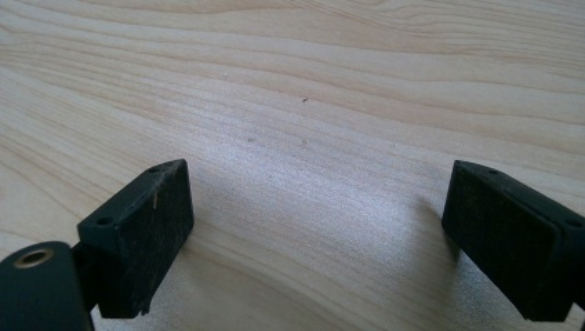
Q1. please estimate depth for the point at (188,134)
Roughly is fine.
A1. ~5 in

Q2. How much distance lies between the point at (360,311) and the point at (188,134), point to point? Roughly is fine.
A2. ~3 in

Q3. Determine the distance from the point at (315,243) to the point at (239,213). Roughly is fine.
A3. ~1 in

